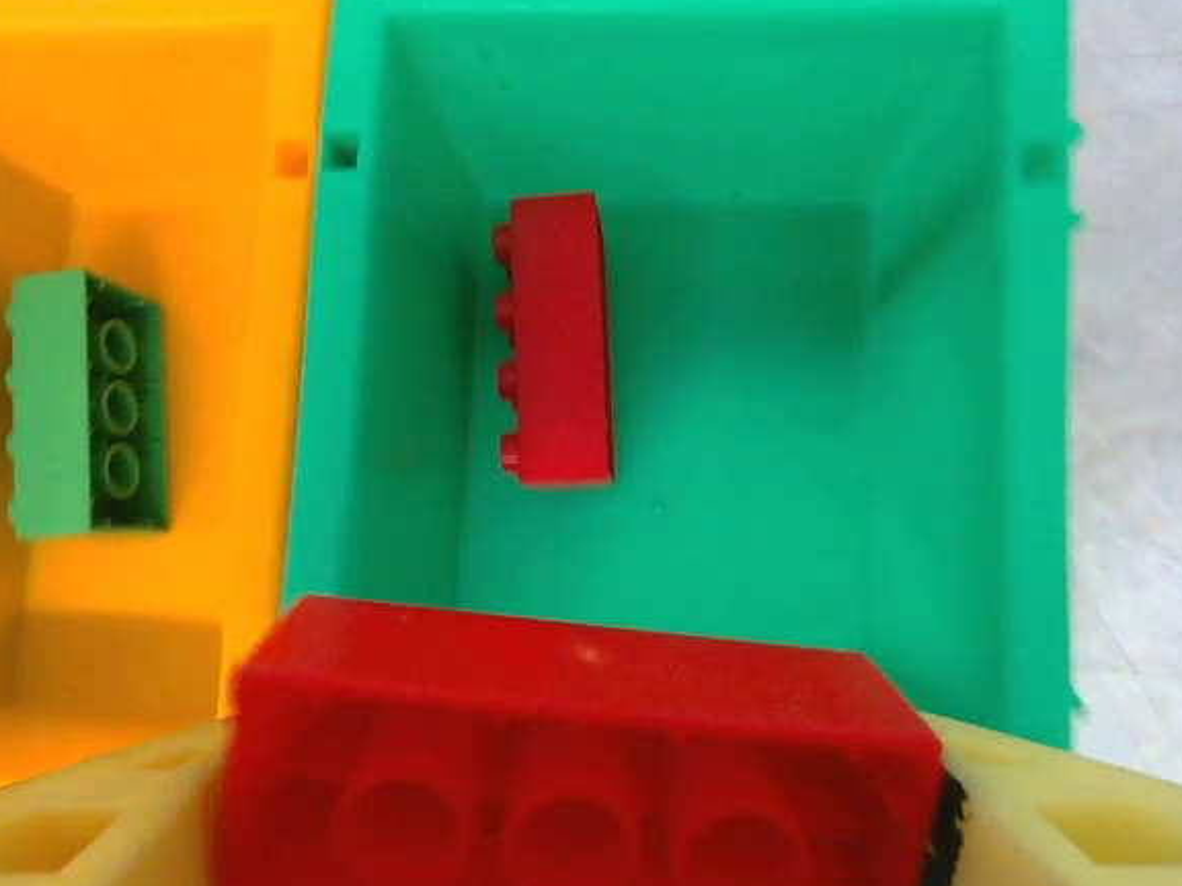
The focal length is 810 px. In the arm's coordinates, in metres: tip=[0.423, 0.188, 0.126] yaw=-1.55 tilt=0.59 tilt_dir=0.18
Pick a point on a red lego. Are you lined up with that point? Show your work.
Red lego: pixel (450, 778)
Going straight down, the gripper lands at: (573, 757)
Error right in the image ≈ -0.007 m
Error up in the image ≈ 0.005 m (as if seen from straight overhead; perspective puts the point's pixel below the landing spot)
Image right, in the arm's axes = (cos(yaw), sin(yaw)) = (cos(-1.55), sin(-1.55)) = (0.021, -1.000)
Image up, in the arm's axes = (-sin(yaw), cos(yaw)) = (1.000, 0.021)
Move = error right × image right + error up × image up = -0.007 × (0.021, -1.000) + 0.005 × (1.000, 0.021) = (0.005, 0.007) m
Goal = tip + move = (0.423, 0.188) + (0.005, 0.007) = (0.428, 0.195) m
Distance to move = √(0.005² + 0.007²) = 0.009 m
Lined up (within 0.02 m)? 0.009 < 0.02, so yes
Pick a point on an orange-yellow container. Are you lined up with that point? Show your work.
Orange-yellow container: pixel (115, 132)
Going straight down, the gripper lands at: (573, 757)
Error right in the image ≈ -0.113 m
Error up in the image ≈ 0.123 m
Image right, in the arm's axes = (cos(yaw), sin(yaw)) = (cos(-1.55), sin(-1.55)) = (0.021, -1.000)
Image up, in the arm's axes = (-sin(yaw), cos(yaw)) = (1.000, 0.021)
Move = error right × image right + error up × image up = -0.113 × (0.021, -1.000) + 0.123 × (1.000, 0.021) = (0.121, 0.116) m
Goal = tip + move = (0.423, 0.188) + (0.121, 0.116) = (0.544, 0.304) m
Distance to move = √(0.121² + 0.116²) = 0.168 m
Lined up (within 0.02 m)? 0.168 ≥ 0.02, so no
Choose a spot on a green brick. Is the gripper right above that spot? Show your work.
Green brick: pixel (85, 380)
Going straight down, the gripper lands at: (573, 757)
Error right in the image ≈ -0.122 m
Error up in the image ≈ 0.066 m
Image right, in the arm's axes = (cos(yaw), sin(yaw)) = (cos(-1.55), sin(-1.55)) = (0.021, -1.000)
Image up, in the arm's axes = (-sin(yaw), cos(yaw)) = (1.000, 0.021)
Move = error right × image right + error up × image up = -0.122 × (0.021, -1.000) + 0.066 × (1.000, 0.021) = (0.063, 0.123) m
Goal = tip + move = (0.423, 0.188) + (0.063, 0.123) = (0.486, 0.311) m
Distance to move = √(0.063² + 0.123²) = 0.138 m
Lined up (within 0.02 m)? 0.138 ≥ 0.02, so no
